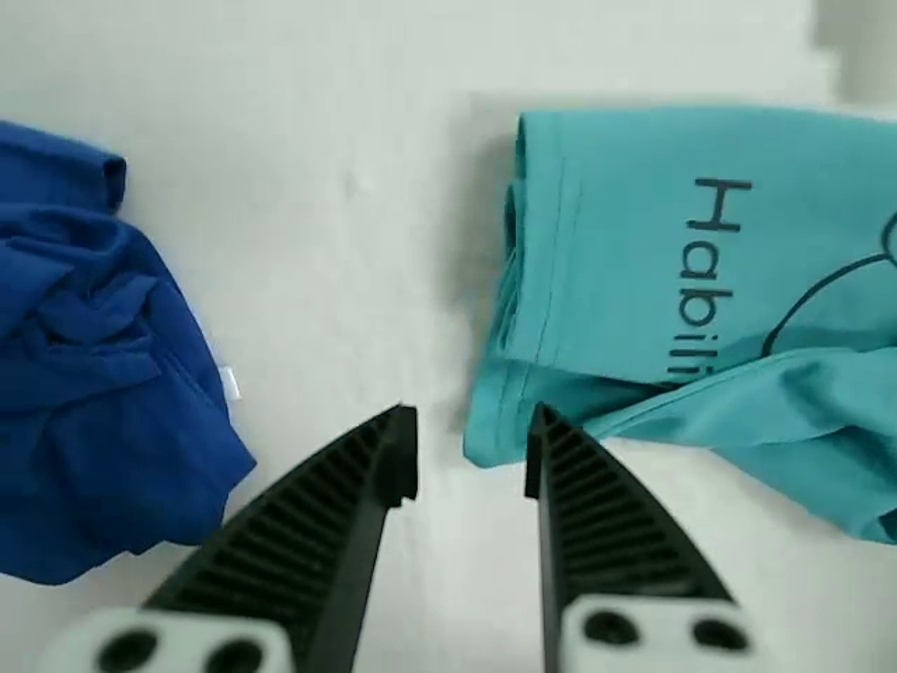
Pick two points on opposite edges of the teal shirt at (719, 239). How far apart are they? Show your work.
Actual span ≈ 11.1 cm
Endpoints: (687, 444), (741, 107)
Apparent span = √((741 − 687)² + (444 − 107)²) = 341 px
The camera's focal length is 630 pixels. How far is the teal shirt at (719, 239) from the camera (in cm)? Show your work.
Distance from the camera = focal length × actual span ÷ apparent span = 630 × 11.1 ÷ 341 = 20.5 cm
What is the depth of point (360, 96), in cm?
21.9
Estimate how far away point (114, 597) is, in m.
0.270
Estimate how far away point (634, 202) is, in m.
0.194
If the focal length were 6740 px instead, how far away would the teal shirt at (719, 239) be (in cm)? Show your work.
Distance from the camera = focal length × actual span ÷ apparent span = 6740 × 11.1 ÷ 341 = 219.4 cm
